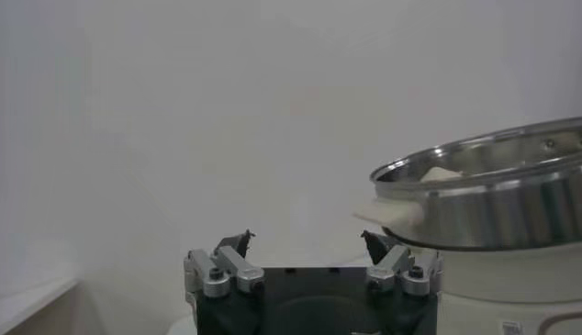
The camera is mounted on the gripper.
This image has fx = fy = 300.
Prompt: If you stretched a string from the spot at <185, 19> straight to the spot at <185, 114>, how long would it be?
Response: 198 mm

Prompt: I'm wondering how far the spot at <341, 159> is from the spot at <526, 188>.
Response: 458 mm

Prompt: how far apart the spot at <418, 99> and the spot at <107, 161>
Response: 717 mm

